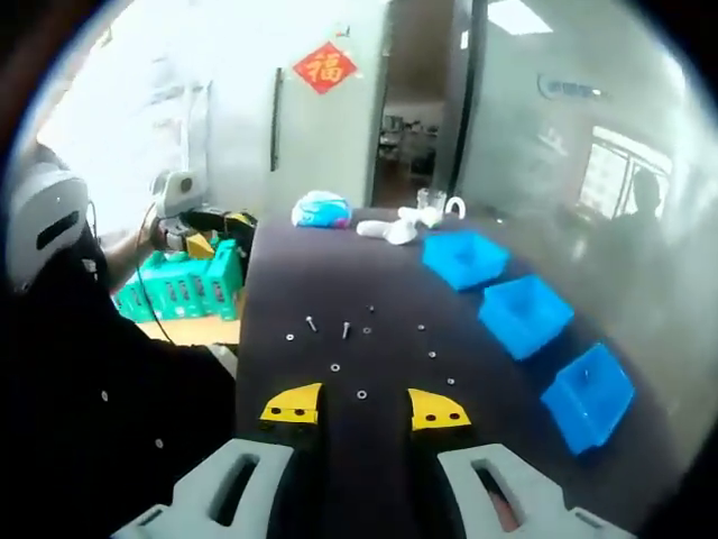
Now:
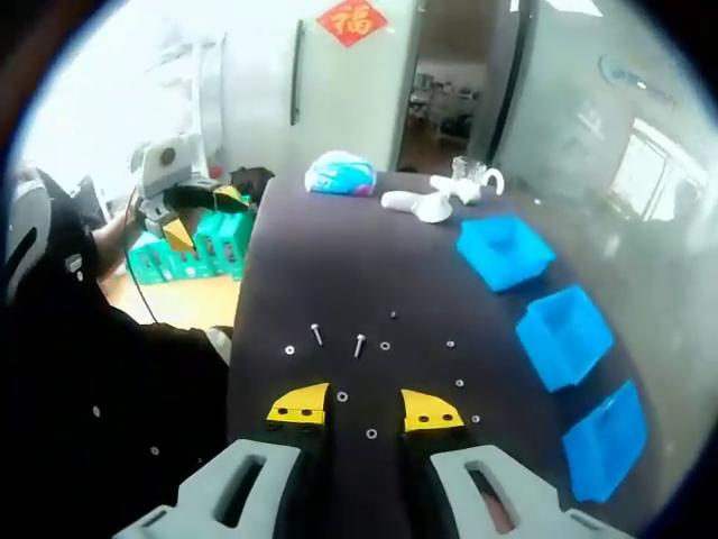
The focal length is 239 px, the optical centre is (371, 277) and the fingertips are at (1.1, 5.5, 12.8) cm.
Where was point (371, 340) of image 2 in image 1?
[356, 326]
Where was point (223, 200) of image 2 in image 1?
[234, 224]
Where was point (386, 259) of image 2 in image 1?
[364, 273]
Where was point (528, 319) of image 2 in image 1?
[488, 303]
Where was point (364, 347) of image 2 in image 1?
[350, 332]
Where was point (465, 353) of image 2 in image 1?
[437, 339]
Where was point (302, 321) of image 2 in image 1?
[299, 320]
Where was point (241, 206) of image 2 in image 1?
[249, 229]
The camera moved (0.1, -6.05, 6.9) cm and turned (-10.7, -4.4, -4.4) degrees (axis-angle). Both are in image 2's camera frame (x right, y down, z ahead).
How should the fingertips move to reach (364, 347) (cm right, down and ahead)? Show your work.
Same point in image 1: (350, 332)
Lens distortion: small
Corrected for the turn = (350, 332) rotated by (10.7, 4.4, 4.4) degrees = (366, 285)
Parallax in y = 285 − 347 = -62 px
Pixels from centre = 285 − 277 = 8 px
Depth = (focal length × move down − pixels from centre × move ahead) ÷ parallax = (239 × (-6.05) − 8 × 6.9) ÷ (-62) = (-1445.95 − 55.2) ÷ (-62) = -1501.15 ÷ (-62) = 24.2 cm
Right of the camera ≈ -0.8 cm
Down from the camera ≈ 7.3 cm
From the fingertips = (right, down, depth) − fingertips = (-0.8, 7.3, 24.2) − (1.1, 5.5, 12.8) = (-1.9, 1.8, 11.4) cm
Between the fingers? no
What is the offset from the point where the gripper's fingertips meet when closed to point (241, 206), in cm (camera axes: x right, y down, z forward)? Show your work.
Same point in image 1: (249, 229)
Lens distortion: large, but it has little effect on this depth
Corrected for the turn = (249, 229) rotated by (10.7, 4.4, 4.4) degrees = (271, 174)
Parallax in y = 174 − 206 = -32 px
Pixels from centre = 174 − 277 = -103 px
Depth = (focal length × move down − pixels from centre × move ahead) ÷ parallax = (239 × (-6.05) − (-103) × 6.9) ÷ (-32) = (-1445.95 − (-710.7)) ÷ (-32) = -735.25 ÷ (-32) = 23.0 cm
Right of the camera ≈ -14.6 cm
Down from the camera ≈ -8.0 cm
From the fingertips = (right, down, depth) − fingertips = (-14.6, -8.0, 23.0) − (1.1, 5.5, 12.8) = (-15.7, -13.5, 10.2) cm
Between the fingers? no
